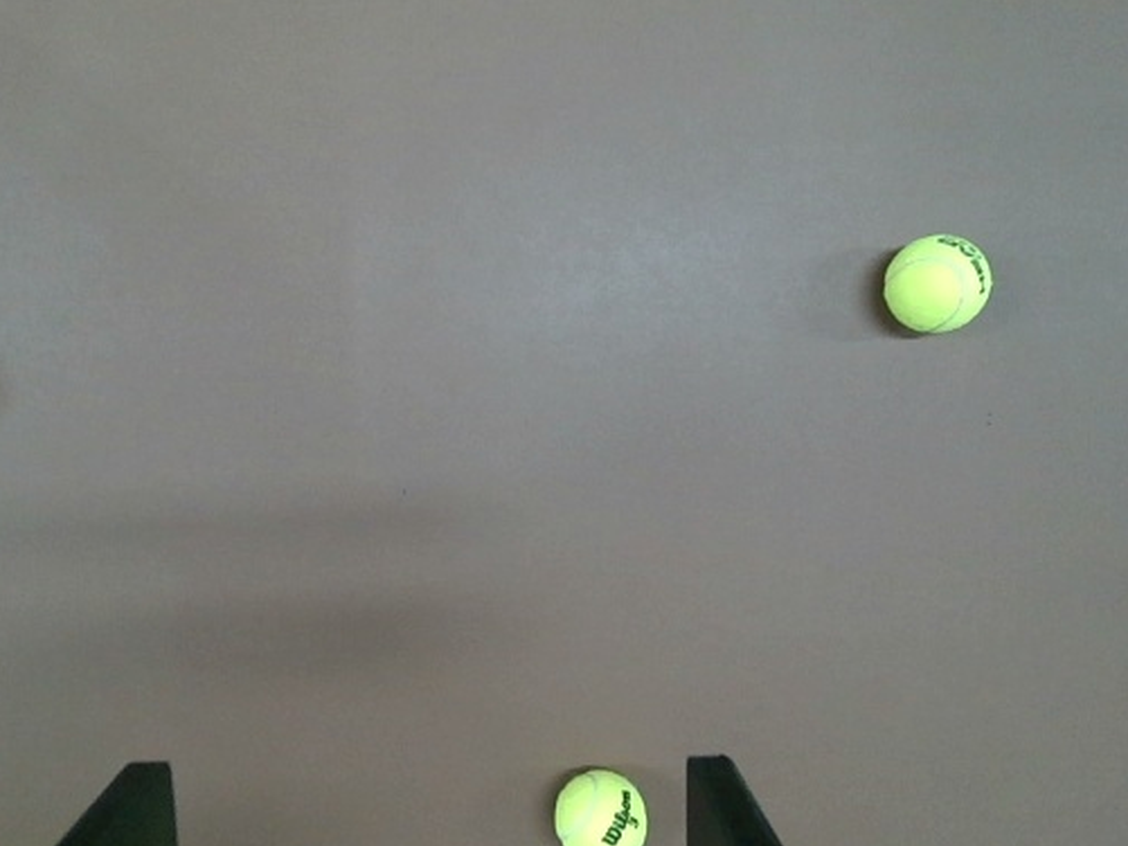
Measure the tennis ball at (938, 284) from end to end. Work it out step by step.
Physical span ≈ 6.4 cm
Endpoints: (938, 235), (938, 331)
Apparent span = 331 − 235 = 96 px
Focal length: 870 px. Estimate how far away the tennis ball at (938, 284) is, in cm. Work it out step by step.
Distance = focal length × physical span / apparent span = 870 × 6.4 / 96 = 58.0 cm
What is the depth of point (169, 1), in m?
0.618
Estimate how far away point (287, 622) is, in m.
0.664
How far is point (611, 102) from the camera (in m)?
0.621
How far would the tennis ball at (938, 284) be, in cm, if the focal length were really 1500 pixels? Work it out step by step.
Distance = focal length × physical span / apparent span = 1500 × 6.4 / 96 = 100.0 cm
